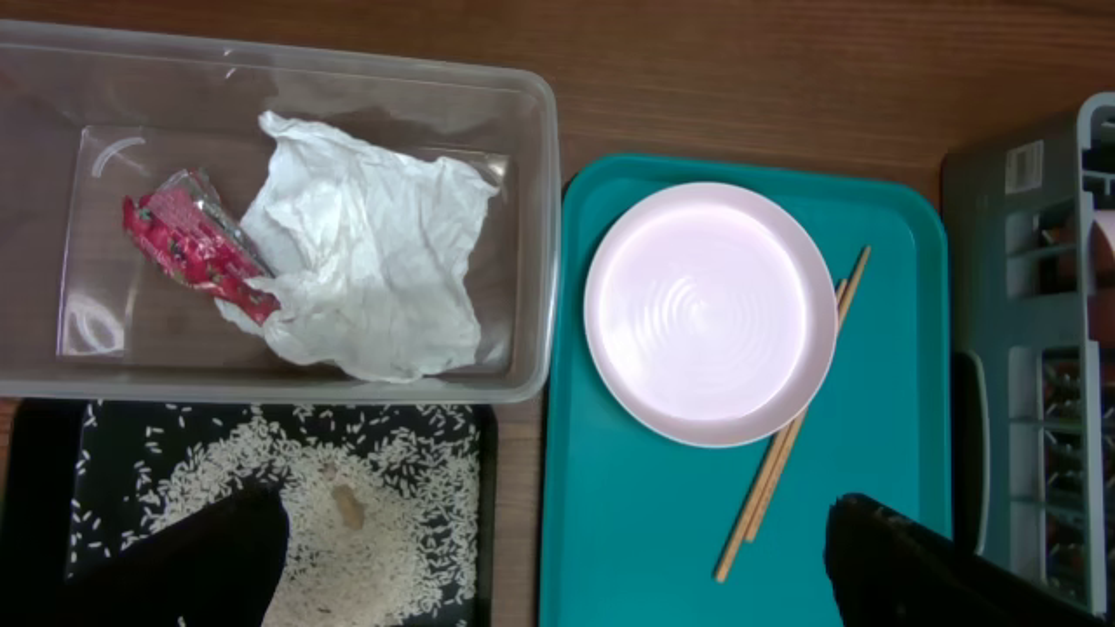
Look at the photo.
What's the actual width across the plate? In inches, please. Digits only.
7.4
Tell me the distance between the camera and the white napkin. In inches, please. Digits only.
14.7
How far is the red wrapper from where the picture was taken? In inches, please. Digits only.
13.5
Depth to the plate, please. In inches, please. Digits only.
16.5
